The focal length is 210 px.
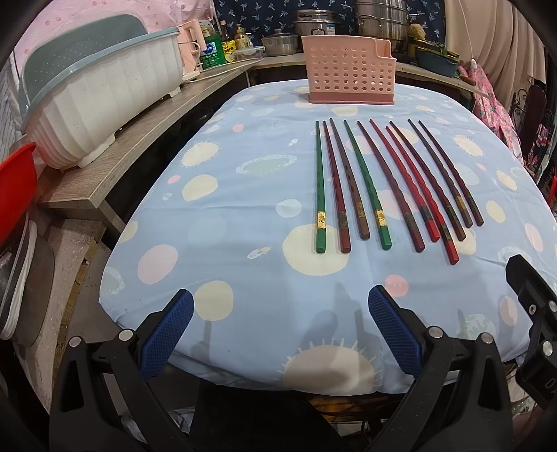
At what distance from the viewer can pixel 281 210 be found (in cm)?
20.4

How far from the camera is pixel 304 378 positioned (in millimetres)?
114

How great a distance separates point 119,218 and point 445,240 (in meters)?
0.42

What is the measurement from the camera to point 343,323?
0.13 m

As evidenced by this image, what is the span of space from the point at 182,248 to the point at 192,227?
0.087 ft

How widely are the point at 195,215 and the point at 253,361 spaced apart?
0.16 metres

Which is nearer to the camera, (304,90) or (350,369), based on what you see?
(350,369)

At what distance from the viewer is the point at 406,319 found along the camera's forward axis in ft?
0.24

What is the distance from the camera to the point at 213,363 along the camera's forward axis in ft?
0.41

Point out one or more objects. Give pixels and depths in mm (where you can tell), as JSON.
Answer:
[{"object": "wooden counter", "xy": [115, 167], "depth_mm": 210}, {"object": "pink perforated utensil holder", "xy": [348, 75], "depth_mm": 321}, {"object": "blue dotted tablecloth", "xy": [244, 216], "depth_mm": 207}, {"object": "white dish rack", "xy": [101, 104]}, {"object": "red bowl", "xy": [16, 188]}]

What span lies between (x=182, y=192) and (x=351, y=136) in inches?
9.41

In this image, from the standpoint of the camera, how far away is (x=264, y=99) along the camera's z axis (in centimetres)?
42.5

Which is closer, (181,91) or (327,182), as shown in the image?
(327,182)

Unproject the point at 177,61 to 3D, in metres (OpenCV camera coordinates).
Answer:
(-0.245, -0.393, 0.357)

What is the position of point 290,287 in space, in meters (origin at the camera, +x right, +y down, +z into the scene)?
(0.008, 0.046, 0.154)

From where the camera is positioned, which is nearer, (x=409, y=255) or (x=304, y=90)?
(x=409, y=255)

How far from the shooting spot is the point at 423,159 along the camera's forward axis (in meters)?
0.23

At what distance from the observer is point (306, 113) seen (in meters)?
0.34
